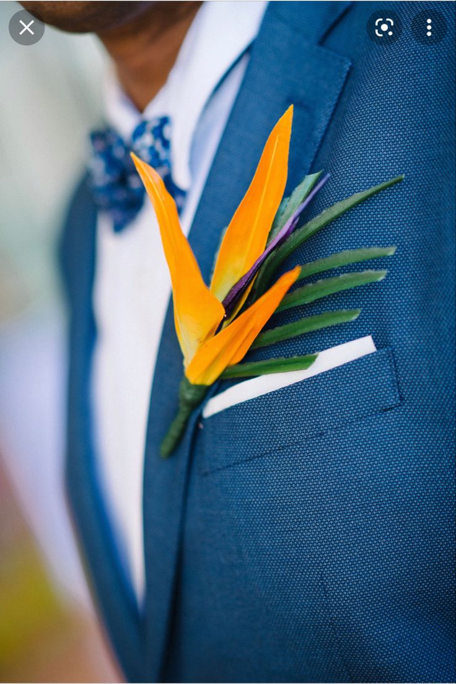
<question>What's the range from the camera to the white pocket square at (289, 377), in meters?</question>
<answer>0.380</answer>
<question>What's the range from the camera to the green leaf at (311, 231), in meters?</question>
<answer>0.355</answer>
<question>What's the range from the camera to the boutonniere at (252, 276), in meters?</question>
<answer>0.359</answer>
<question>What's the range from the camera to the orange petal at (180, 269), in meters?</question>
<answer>0.345</answer>
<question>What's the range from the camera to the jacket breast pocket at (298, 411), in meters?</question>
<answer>0.379</answer>
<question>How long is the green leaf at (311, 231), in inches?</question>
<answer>3.5</answer>
